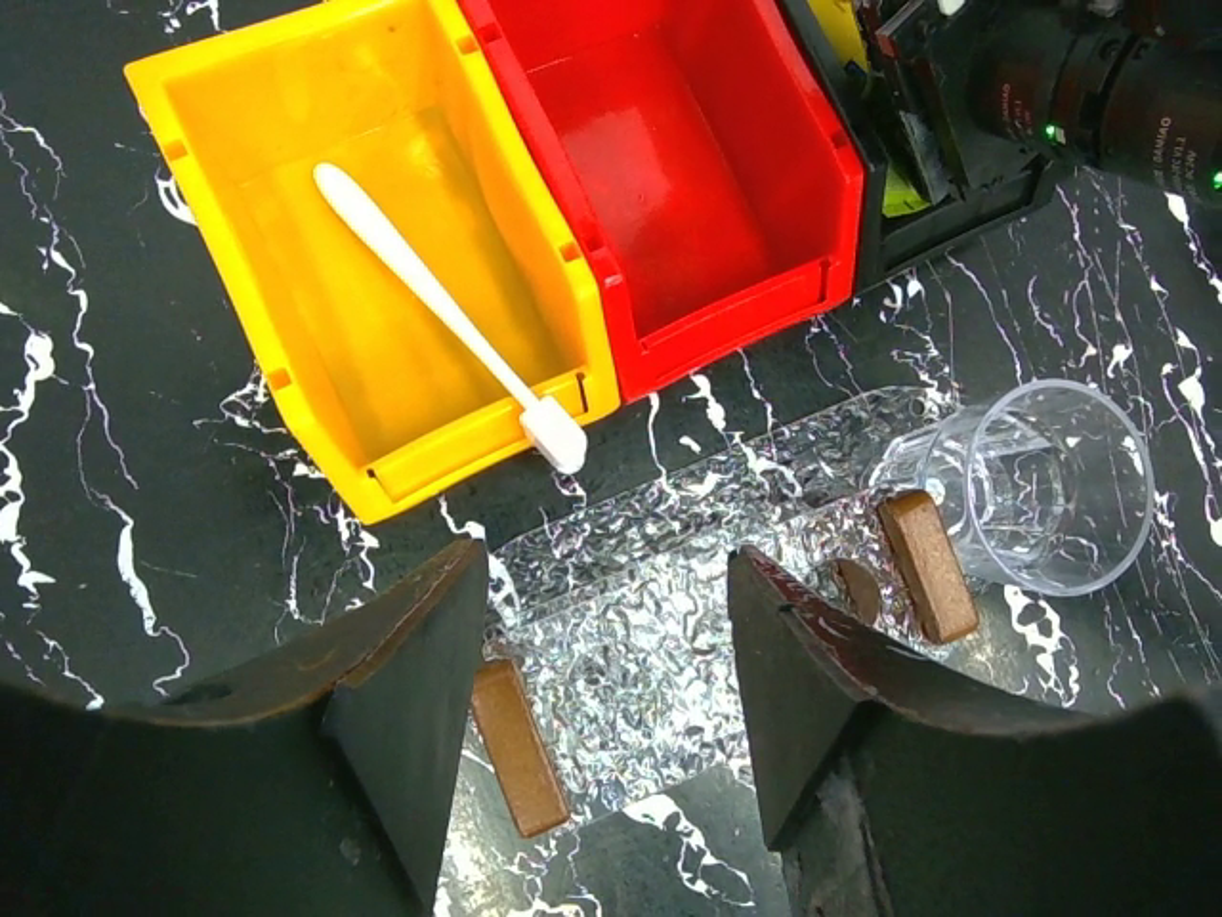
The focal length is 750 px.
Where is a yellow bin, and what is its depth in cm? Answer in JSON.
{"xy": [379, 90], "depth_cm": 32.2}
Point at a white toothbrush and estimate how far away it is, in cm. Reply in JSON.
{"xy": [554, 430], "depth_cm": 29.2}
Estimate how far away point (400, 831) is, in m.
0.092
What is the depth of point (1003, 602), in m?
0.378
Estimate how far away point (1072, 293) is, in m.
0.401
